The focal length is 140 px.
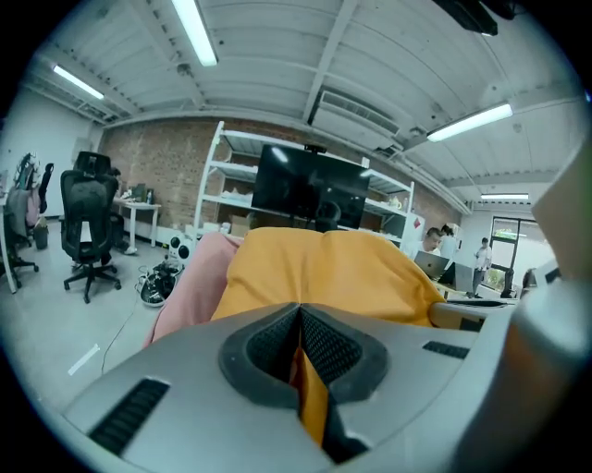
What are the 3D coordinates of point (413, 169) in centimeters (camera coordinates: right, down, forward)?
(234.8, -133.1, 219.9)

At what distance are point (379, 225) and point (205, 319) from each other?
2.896 meters

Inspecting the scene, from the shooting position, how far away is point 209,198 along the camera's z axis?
56.69 inches

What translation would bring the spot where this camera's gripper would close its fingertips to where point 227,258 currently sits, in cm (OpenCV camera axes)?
(-18.5, 0.6, 21.6)

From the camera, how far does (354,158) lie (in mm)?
2279

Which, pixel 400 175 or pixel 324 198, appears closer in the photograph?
pixel 324 198

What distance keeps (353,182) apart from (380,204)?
70.4cm

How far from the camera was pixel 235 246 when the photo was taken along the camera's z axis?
0.363 m

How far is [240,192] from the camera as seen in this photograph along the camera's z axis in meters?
2.033

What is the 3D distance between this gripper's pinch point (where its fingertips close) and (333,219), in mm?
911

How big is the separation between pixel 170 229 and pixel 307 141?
2.811m

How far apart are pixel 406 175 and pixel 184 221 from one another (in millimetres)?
4512

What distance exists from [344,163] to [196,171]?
225.7cm

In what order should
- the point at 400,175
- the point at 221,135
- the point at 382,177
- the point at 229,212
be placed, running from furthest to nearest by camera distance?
the point at 400,175, the point at 229,212, the point at 382,177, the point at 221,135

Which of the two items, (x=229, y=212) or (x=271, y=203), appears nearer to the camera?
(x=271, y=203)

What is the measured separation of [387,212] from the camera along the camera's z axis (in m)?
2.060

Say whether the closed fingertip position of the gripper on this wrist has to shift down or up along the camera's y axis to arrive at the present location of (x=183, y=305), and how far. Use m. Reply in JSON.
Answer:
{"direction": "down", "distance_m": 0.083}

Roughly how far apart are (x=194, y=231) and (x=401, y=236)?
2.940 m

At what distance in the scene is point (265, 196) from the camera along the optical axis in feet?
4.603

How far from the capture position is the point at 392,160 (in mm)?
2206

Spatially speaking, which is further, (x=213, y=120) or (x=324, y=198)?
(x=213, y=120)

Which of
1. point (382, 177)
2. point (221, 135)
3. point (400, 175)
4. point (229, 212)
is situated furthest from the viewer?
point (400, 175)

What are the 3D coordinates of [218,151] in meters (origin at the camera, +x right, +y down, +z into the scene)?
(-1.278, -1.362, 1.884)

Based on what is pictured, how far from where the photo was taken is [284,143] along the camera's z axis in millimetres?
1484

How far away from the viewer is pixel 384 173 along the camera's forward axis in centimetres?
241.5

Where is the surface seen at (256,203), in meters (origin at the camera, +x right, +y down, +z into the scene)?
(-0.430, -0.327, 1.415)

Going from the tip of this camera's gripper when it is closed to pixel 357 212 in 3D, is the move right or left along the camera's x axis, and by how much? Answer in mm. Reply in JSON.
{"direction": "right", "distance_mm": 652}
